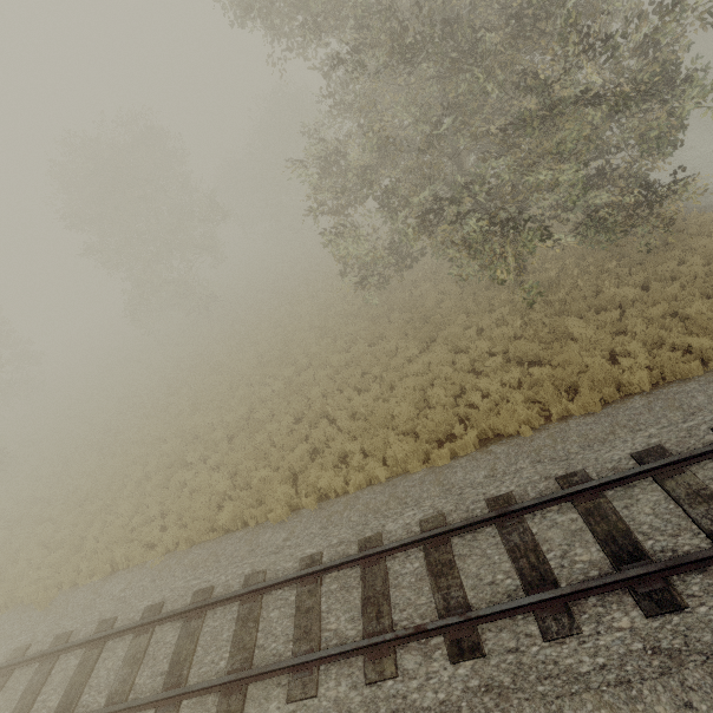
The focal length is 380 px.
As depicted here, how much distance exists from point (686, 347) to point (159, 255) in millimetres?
30927

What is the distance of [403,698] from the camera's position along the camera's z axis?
553cm

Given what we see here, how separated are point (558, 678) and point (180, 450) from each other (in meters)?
14.4

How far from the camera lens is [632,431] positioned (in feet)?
25.3

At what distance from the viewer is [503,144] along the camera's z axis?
9.54 metres

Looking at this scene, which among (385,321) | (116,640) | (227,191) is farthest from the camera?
(227,191)

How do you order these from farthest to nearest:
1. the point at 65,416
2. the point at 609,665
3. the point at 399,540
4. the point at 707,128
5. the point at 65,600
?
1. the point at 65,416
2. the point at 707,128
3. the point at 65,600
4. the point at 399,540
5. the point at 609,665

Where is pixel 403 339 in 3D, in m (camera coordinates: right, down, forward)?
(1.89, -0.68, 15.56)

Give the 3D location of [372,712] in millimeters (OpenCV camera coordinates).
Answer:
(230, 5317, 5553)

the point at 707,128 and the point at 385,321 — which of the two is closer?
the point at 385,321

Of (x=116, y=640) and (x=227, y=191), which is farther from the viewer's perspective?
(x=227, y=191)

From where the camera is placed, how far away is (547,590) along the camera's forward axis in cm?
584

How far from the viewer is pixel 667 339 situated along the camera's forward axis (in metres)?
9.74

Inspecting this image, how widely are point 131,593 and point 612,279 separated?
1659cm

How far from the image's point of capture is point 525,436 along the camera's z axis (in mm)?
8843

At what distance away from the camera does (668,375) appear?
343 inches

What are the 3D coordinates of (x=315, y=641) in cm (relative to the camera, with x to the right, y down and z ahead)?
(-73, 507, 662)

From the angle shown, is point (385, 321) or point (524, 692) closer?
point (524, 692)

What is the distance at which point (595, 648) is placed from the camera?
16.8 ft

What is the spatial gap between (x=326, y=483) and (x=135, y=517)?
7303mm

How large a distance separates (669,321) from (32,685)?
17.9 meters

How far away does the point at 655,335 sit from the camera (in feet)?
31.9
